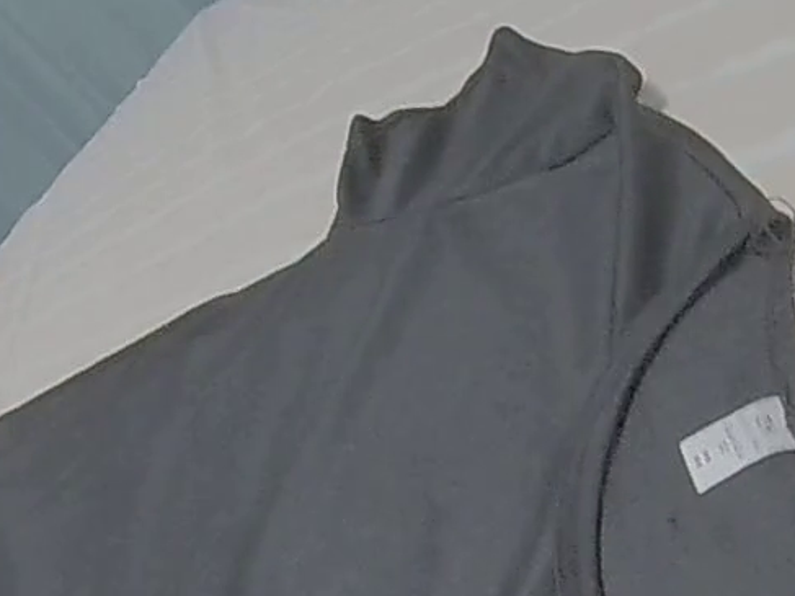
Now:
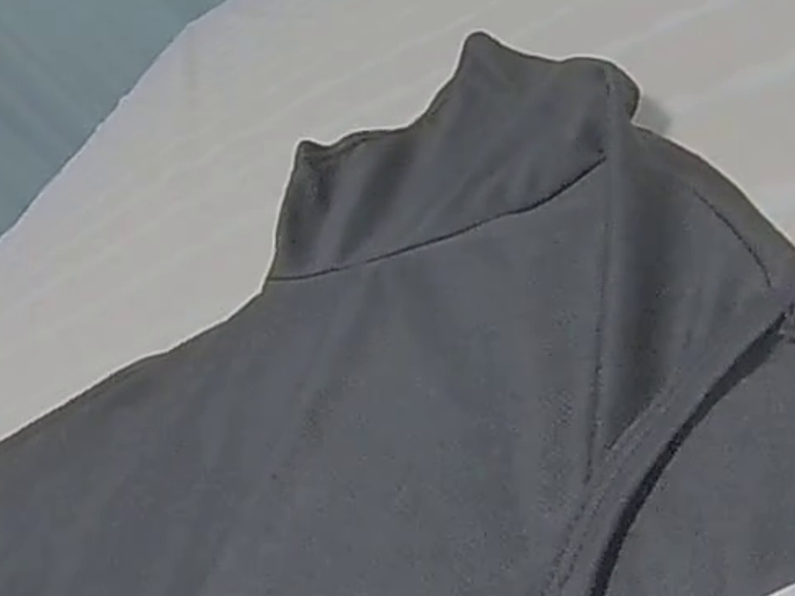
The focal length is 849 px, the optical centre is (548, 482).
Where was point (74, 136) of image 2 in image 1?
[82, 118]
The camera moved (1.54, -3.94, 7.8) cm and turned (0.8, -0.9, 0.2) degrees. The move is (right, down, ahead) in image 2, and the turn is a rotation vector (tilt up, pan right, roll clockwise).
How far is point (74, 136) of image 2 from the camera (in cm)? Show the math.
In image 1: (82, 118)
Lens distortion: too large to triangulate
Estimated depth ≈ 183.1 cm
